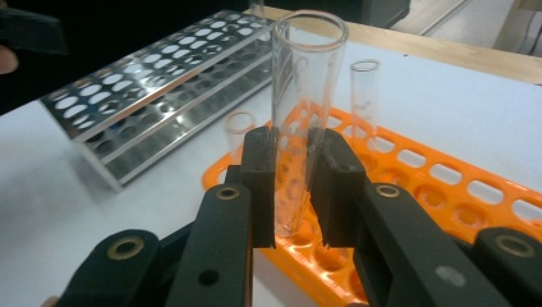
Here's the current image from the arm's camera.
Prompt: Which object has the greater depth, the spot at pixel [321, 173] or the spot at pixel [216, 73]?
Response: The spot at pixel [216, 73].

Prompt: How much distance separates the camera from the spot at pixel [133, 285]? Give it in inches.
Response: About 2.0 inches.

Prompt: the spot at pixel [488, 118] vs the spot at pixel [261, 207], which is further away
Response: The spot at pixel [488, 118].

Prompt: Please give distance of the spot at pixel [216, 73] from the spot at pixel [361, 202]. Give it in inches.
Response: About 10.9 inches.

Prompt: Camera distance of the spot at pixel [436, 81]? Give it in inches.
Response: About 12.5 inches.

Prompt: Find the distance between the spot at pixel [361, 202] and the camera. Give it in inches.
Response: About 3.1 inches.

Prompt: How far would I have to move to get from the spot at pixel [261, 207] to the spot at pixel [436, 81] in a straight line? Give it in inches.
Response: About 12.7 inches.

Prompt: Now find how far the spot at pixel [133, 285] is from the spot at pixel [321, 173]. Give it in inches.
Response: About 2.3 inches.

